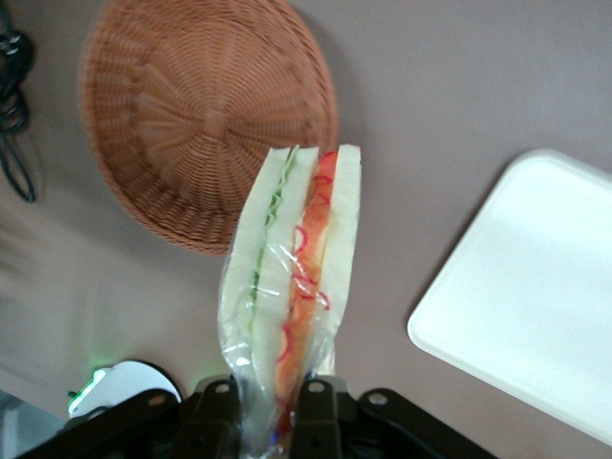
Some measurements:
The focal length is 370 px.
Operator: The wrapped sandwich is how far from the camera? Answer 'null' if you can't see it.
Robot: 133 mm
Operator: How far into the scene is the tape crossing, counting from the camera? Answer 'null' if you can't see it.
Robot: null
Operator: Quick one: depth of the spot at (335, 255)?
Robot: 138 mm
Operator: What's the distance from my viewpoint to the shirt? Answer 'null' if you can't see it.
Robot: null
